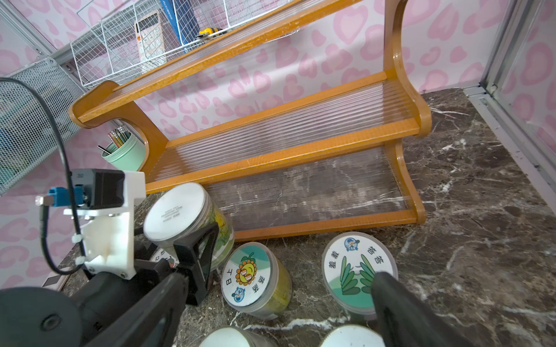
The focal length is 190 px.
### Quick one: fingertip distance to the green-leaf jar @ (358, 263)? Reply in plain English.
Distance from the fingertips to the green-leaf jar @ (358, 263): 0.179 m.

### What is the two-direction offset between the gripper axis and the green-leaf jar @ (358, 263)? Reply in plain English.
To line the gripper up with the green-leaf jar @ (358, 263) in its own frame, it should move 0.098 m right and 0.108 m down.

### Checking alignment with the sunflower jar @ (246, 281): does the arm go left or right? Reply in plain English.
The lateral correction needed for the sunflower jar @ (246, 281) is to the left.

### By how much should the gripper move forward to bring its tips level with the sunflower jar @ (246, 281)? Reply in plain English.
Along the tool axis, the sunflower jar @ (246, 281) sits beyond the tool tip by 0.118 m.

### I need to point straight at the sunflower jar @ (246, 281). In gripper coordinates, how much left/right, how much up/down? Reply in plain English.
To center the sunflower jar @ (246, 281) on the tool axis, the gripper moves 0.042 m left and 0.159 m down.

